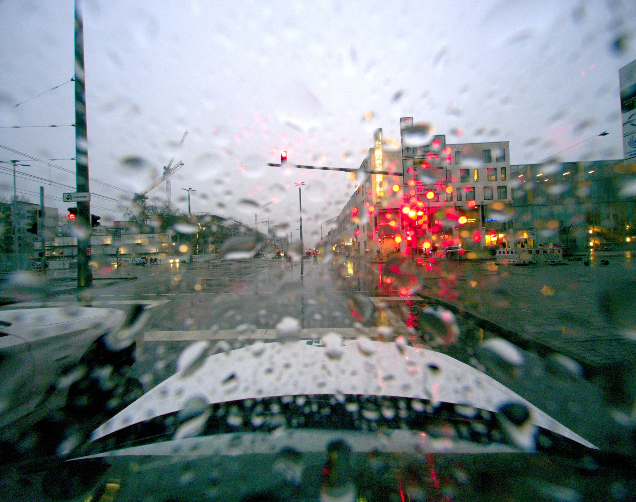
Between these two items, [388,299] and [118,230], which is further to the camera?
[118,230]

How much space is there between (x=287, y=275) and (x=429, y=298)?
34350 mm

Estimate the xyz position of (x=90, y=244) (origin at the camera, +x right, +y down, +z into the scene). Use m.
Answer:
(-10.75, -0.23, 11.03)

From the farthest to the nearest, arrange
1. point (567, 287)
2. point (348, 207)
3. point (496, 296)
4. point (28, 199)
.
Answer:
point (348, 207)
point (28, 199)
point (567, 287)
point (496, 296)

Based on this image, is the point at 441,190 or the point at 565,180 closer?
the point at 441,190

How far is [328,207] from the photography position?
57.0 meters

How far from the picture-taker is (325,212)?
188 feet

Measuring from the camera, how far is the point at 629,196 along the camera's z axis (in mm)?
47207

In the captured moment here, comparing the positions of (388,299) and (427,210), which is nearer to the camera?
(388,299)

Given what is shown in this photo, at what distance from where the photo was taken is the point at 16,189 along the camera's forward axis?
955cm

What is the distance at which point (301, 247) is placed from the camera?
46.7 metres

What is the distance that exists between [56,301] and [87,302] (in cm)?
27

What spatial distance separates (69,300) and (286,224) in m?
38.1

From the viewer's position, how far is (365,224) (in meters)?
53.1

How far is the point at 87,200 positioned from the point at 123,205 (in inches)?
49.7

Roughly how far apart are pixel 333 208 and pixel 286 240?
20492mm

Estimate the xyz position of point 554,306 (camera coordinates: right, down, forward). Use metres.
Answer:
(5.22, 1.27, 5.35)

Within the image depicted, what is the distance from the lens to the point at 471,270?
13657 mm

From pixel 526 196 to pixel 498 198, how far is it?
28.6 feet

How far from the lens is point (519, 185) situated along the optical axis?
4795cm

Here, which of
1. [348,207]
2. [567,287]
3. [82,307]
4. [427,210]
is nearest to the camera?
[82,307]

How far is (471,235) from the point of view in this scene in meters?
48.4

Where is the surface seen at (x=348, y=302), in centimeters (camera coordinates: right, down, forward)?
(618, 1234, 5637)
